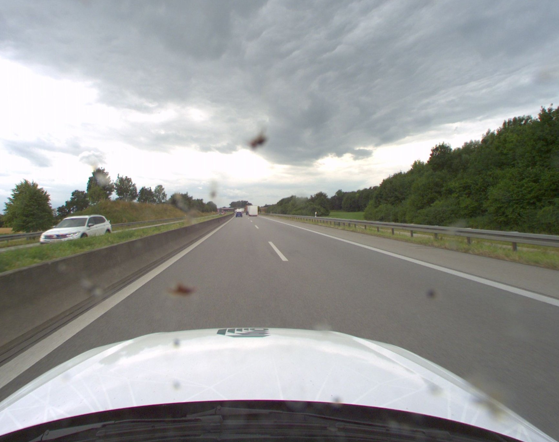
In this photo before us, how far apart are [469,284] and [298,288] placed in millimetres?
3345

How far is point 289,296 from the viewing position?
5.67 meters

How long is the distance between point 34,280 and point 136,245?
423 centimetres

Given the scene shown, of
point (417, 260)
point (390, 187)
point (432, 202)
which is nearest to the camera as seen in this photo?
point (417, 260)

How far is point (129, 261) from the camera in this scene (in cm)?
748

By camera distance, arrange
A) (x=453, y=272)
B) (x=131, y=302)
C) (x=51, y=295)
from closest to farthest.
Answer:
1. (x=51, y=295)
2. (x=131, y=302)
3. (x=453, y=272)

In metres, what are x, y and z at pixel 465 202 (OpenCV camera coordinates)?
(24.87, -2.56, 46.90)

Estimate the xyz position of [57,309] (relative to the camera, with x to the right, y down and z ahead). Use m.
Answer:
(-3.30, 1.29, 4.30)

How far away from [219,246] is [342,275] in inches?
282

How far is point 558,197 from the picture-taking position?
35.9 meters

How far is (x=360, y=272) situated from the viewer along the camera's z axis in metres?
7.91

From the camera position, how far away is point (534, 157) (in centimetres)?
4260

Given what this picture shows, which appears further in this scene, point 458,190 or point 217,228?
point 458,190

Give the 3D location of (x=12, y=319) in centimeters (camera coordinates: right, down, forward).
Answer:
(-325, 118, 345)

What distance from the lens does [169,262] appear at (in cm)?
930

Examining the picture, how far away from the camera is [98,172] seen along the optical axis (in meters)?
60.1

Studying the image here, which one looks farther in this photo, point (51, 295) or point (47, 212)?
point (47, 212)

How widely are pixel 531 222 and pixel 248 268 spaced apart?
4015 cm

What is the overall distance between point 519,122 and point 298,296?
204 feet

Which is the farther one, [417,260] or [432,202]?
[432,202]

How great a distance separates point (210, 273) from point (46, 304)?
3.90 metres

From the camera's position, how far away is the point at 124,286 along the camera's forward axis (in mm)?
6205

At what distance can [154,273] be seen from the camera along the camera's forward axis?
7.60m
